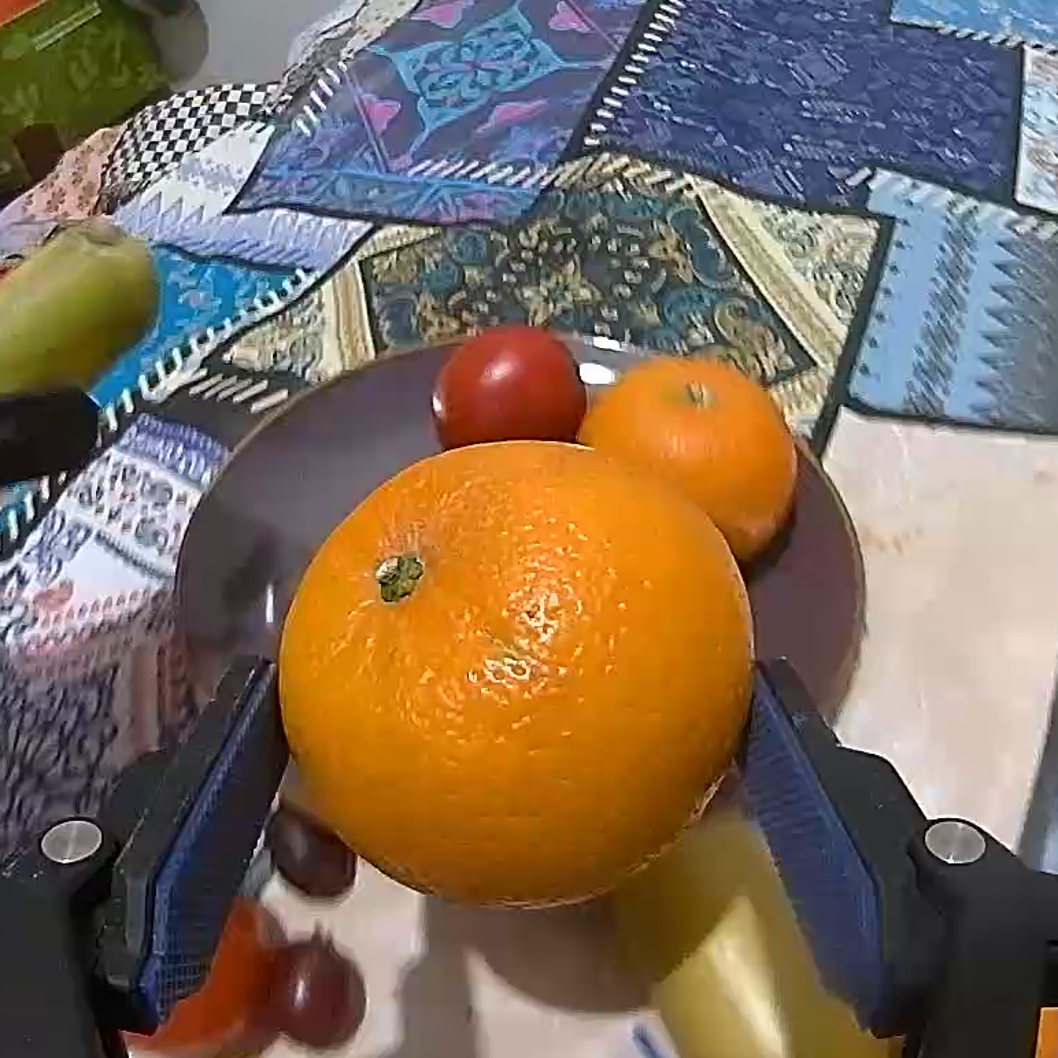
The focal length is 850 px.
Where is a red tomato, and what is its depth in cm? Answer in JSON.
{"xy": [510, 384], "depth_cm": 25.2}
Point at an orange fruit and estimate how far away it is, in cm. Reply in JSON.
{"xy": [517, 637], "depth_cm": 9.4}
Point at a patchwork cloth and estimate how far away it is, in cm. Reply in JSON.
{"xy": [883, 167], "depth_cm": 34.2}
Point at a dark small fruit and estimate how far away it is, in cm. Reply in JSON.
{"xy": [311, 854], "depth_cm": 17.9}
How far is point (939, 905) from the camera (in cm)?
6.2
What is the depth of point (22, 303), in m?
0.158
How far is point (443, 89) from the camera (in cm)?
46.5
